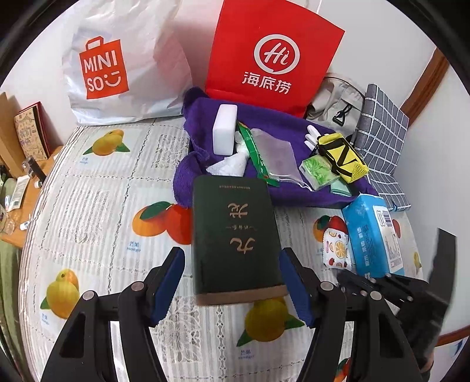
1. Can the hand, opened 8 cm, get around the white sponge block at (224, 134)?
Yep
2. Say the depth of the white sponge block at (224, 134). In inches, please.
9.3 in
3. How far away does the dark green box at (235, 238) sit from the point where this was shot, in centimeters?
14.8 cm
